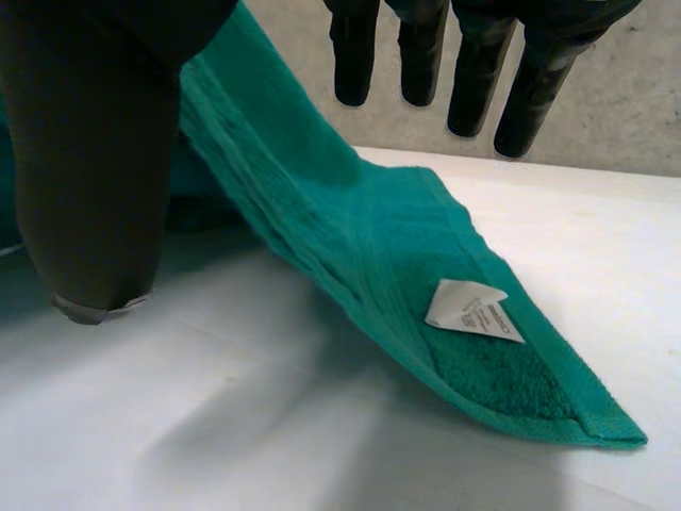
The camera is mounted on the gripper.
Checking: how far is the point at (462,197) from my camera right now in cm? No need to be exact.

40 centimeters

What's the camera depth reading for the point at (555,339) in cm? No need to be exact.

18 centimeters

Is the point at (335,417) in excess of 11 centimeters from the lens? True or false?

True

distance camera the point at (595,494)
I need it in cm. No need to be exact.

12 centimeters

